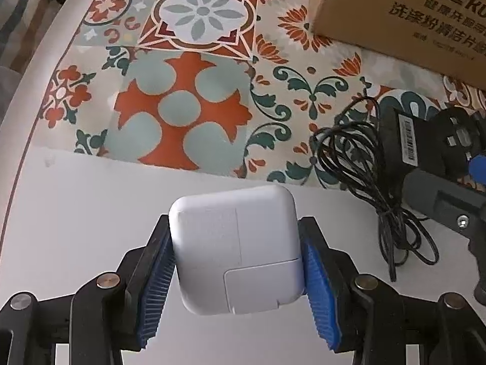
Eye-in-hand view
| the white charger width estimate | 4.3cm |
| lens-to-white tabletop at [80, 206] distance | 17.0cm |
